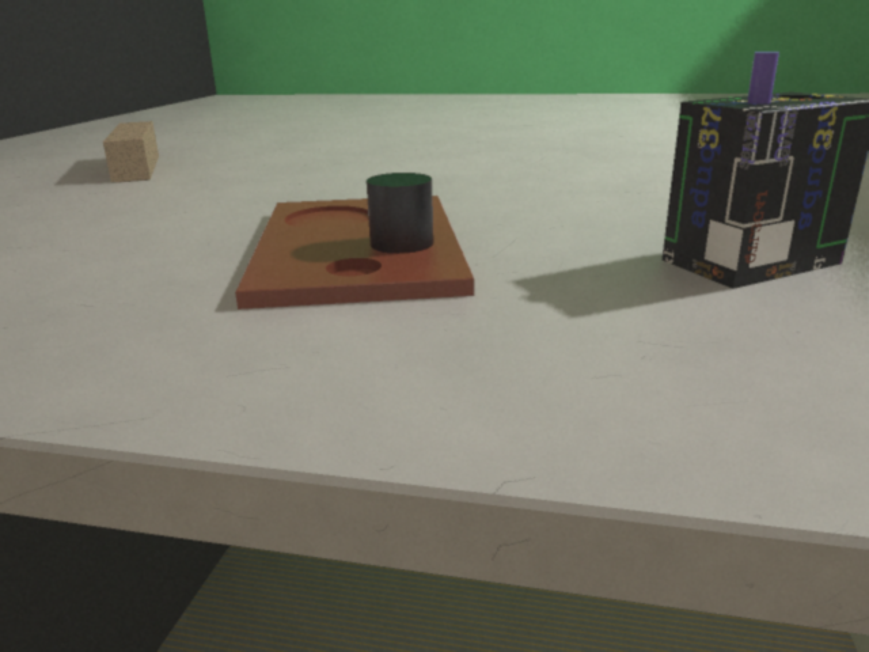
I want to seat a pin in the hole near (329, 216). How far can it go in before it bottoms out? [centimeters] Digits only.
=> 0.3
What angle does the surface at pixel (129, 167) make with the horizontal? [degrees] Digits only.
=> 90
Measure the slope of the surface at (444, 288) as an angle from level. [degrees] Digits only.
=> 90
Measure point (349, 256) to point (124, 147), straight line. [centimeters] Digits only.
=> 30.3
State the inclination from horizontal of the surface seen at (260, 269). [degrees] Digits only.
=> 0
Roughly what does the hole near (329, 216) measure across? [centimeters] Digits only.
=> 5.2
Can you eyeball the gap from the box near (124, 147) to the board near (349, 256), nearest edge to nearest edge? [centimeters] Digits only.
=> 17.4
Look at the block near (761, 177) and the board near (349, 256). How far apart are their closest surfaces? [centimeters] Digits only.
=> 10.0
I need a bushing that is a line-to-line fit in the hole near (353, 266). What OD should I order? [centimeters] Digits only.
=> 2.6
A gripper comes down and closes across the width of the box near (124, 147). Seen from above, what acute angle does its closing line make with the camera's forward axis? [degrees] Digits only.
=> 73
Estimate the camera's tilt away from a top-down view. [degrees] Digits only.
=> 66
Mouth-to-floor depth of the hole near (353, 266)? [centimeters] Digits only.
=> 0.6
